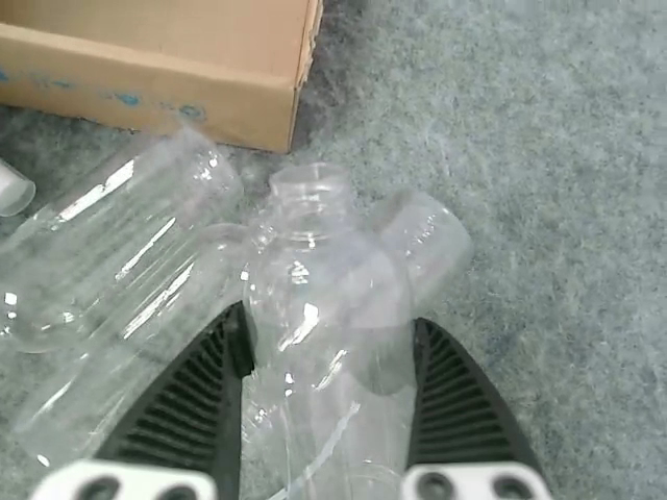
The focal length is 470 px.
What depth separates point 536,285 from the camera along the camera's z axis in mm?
212

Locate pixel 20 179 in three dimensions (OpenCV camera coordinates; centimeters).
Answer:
(-12.7, -2.8, 18.6)

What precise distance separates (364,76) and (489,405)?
0.174m

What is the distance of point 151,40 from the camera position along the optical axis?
0.708ft

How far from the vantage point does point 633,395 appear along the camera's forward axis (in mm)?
205

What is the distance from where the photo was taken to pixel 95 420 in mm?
178

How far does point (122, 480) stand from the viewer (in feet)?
0.244

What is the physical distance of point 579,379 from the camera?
0.669 feet

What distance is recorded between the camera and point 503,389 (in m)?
0.200

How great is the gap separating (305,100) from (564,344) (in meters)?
0.160

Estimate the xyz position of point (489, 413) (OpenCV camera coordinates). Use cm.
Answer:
(2.9, 3.3, 9.5)

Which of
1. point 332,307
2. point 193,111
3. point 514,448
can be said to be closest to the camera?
point 514,448

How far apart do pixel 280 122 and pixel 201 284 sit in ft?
0.239

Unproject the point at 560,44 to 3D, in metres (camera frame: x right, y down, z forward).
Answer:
(0.113, -0.107, 0.245)

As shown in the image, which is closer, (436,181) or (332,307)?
(332,307)

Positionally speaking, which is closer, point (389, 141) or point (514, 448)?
point (514, 448)

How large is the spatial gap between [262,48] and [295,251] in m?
0.125

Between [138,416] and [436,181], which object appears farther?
[436,181]

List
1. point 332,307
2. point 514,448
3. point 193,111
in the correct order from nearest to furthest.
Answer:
point 514,448, point 332,307, point 193,111

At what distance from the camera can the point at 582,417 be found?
200mm

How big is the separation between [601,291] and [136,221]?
20.6cm

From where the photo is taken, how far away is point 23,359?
180 millimetres

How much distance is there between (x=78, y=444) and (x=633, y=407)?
8.90 inches
